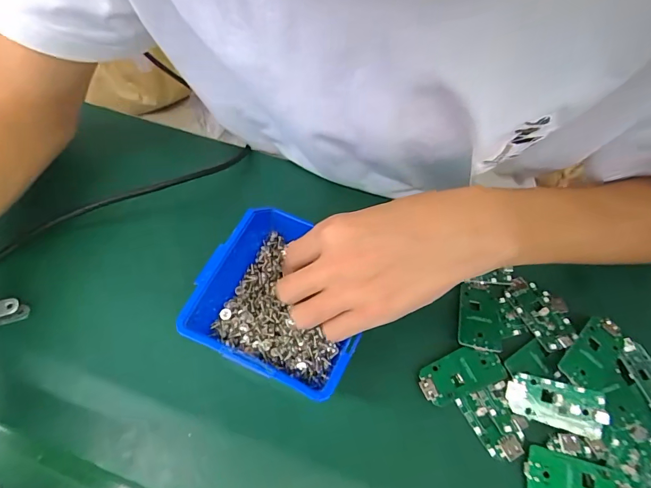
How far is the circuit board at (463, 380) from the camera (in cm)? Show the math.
Opposite edges: (421, 390), (498, 356)
True size ≈ 6.3 cm
Apparent size = sqrt((498 - 421)^2 + (390 - 356)^2) = 84 px
Focal length ≈ 400 px
Distance from the camera = focal length * true size / apparent size = 400 * 6.3 / 84 = 30.0 cm
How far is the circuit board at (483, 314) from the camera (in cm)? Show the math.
Opposite edges: (480, 289), (480, 349)
True size ≈ 4.8 cm
Apparent size = 349 - 289 = 60 px
Distance from the camera = focal length * true size / apparent size = 400 * 4.8 / 60 = 32.0 cm
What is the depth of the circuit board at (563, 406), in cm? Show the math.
Opposite edges: (506, 386), (610, 421)
True size ≈ 7.7 cm
Apparent size = sqrt((610 - 506)^2 + (421 - 386)^2) = 110 px
Distance from the camera = focal length * true size / apparent size = 400 * 7.7 / 110 = 28.0 cm
